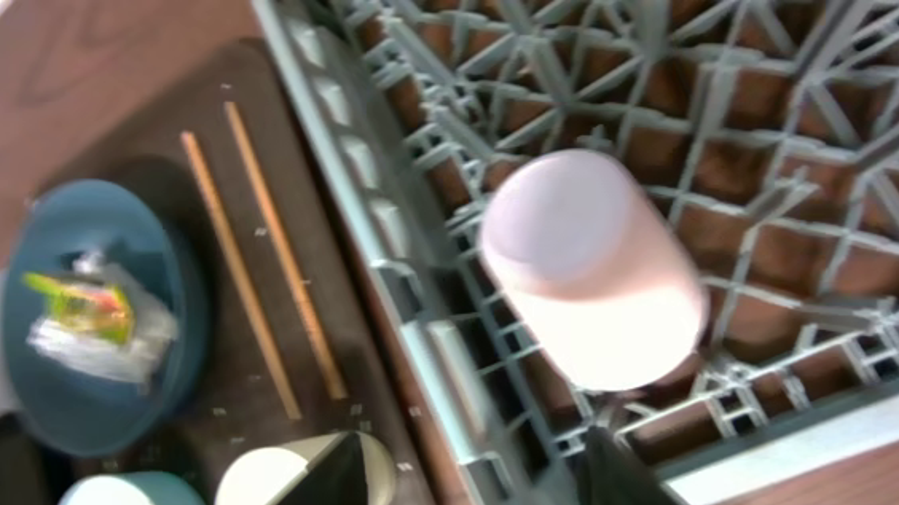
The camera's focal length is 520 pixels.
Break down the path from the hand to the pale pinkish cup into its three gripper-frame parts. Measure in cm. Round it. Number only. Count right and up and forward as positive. [+4, +0, +9]
